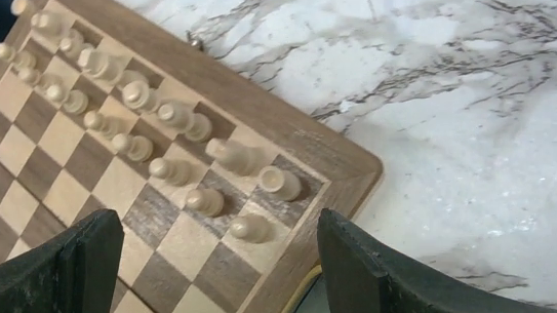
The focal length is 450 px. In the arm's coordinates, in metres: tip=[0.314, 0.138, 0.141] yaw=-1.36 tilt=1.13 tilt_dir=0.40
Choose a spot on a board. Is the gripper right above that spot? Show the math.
Board: pixel (27, 170)
Where the gripper would land: (294, 235)
Offset right in the picture ≈ -0.190 m
Offset up in the picture ≈ 0.050 m
Picture right, in the arm's axes = (cos(yaw), sin(yaw)) = (cos(-1.36), sin(-1.36)) = (0.209, -0.978)
Picture up, in the arm's axes = (-sin(yaw), cos(yaw)) = (0.978, 0.209)
Move = offset right * picture right + offset up * picture up = -0.190 * (0.209, -0.978) + 0.050 * (0.978, 0.209) = (0.009, 0.196) m
New position = tip + move = (0.314, 0.138) + (0.009, 0.196) = (0.323, 0.334) m
Length of the move = sqrt(0.009^2 + 0.196^2) = 0.196 m
Lined up (within 0.02 m)? 0.196 >= 0.02, so no
